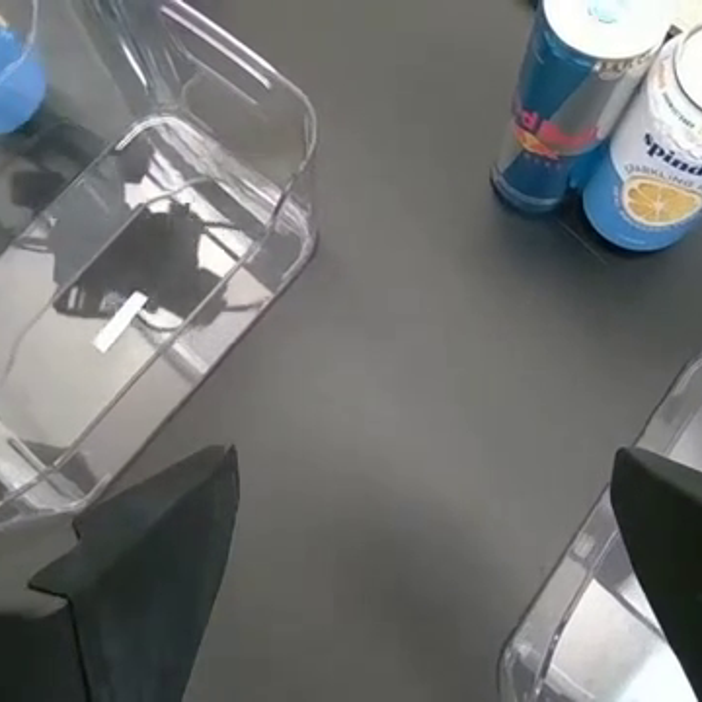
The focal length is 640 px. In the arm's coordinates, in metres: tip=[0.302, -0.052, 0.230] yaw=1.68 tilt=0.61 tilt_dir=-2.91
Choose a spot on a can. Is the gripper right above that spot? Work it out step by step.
Can: at (595, 38)
Spot straight below the gripper: (425, 500)
Error right in the picture ≈ 0.072 m
Error up in the picture ≈ 0.175 m
Picture right, in the arm's axes = (cos(yaw), sin(yaw)) = (cos(1.68), sin(1.68)) = (-0.109, 0.994)
Picture up, in the arm's axes = (-sin(yaw), cos(yaw)) = (-0.994, -0.109)
Move = error right × picture right + error up × picture up = 0.072 × (-0.109, 0.994) + 0.175 × (-0.994, -0.109) = (-0.182, 0.052) m
New position = tip + move = (0.302, -0.052) + (-0.182, 0.052) = (0.120, 0.000) m
Length of the move = √((-0.182)² + 0.052²) = 0.189 m
Lined up (within 0.02 m)? 0.189 ≥ 0.02, so no
